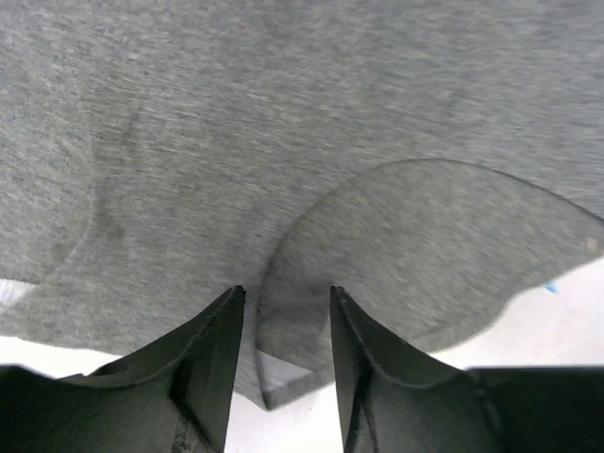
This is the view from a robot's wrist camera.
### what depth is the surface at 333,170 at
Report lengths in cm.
It's about 14.6cm away.

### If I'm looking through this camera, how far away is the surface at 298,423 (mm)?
Roughly 184mm from the viewpoint.

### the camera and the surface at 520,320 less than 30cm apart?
yes

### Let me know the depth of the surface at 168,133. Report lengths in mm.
Maybe 138mm.

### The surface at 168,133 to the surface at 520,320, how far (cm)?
About 17.6cm apart.

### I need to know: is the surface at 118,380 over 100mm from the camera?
no

